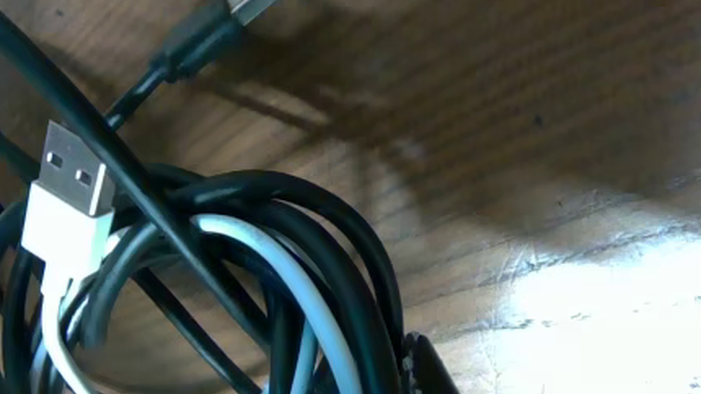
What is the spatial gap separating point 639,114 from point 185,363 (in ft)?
0.509

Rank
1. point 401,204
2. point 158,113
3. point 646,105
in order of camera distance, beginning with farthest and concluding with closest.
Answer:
point 158,113 → point 401,204 → point 646,105

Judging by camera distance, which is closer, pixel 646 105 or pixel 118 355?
pixel 646 105

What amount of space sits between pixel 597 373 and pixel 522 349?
0.66 inches

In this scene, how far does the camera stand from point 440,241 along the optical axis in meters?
0.123

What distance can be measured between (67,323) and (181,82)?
0.217 ft

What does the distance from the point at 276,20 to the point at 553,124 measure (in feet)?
0.220

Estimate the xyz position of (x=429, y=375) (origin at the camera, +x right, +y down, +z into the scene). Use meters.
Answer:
(0.012, 0.026, 0.077)

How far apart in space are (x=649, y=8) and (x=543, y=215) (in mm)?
44

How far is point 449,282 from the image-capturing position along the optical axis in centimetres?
12.6

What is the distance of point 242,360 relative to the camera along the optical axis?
6.39 inches

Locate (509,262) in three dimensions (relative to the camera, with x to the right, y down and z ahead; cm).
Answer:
(3.6, 1.5, 11.7)

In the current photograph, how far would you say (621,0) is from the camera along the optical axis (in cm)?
9.3

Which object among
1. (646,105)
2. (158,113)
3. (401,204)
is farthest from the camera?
(158,113)

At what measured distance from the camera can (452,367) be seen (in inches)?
5.23

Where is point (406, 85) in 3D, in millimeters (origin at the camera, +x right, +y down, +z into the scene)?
(12, -24, 116)

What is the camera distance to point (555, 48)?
0.100 m

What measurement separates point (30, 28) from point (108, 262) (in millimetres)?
95

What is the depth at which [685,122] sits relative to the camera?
0.308ft

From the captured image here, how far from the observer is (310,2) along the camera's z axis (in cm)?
11.9

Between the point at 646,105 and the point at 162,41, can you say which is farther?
the point at 162,41

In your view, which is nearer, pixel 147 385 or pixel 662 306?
pixel 662 306

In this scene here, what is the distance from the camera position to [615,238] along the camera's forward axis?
0.106m
